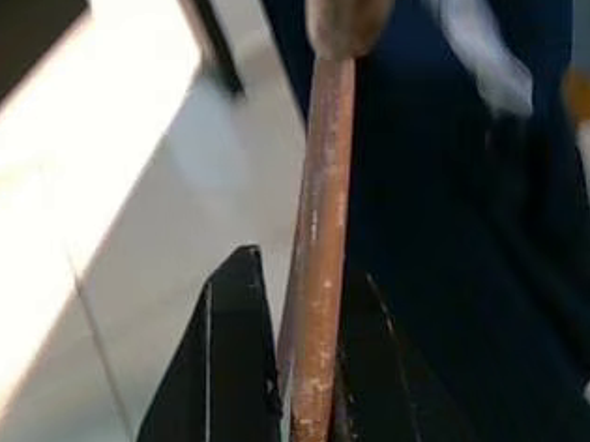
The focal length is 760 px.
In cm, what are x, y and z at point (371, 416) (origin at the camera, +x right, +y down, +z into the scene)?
(0.7, 1.9, 7.6)

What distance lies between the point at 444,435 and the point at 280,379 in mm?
18

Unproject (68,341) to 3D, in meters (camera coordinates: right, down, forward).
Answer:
(-0.330, 0.175, 1.098)

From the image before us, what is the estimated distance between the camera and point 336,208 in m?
0.086

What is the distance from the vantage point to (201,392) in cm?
7.5

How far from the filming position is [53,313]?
1.138 metres

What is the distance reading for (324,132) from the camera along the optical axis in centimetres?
8.9

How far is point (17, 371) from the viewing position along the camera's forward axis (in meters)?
1.091

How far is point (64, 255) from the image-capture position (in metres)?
1.211

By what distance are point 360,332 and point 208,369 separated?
0.056 ft

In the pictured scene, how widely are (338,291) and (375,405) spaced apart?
1.2 cm

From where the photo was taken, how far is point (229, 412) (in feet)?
0.240

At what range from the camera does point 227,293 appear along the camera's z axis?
8.5cm

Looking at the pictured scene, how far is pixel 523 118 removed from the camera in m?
0.351

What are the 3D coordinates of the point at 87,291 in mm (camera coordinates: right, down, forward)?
(-320, 107, 1158)
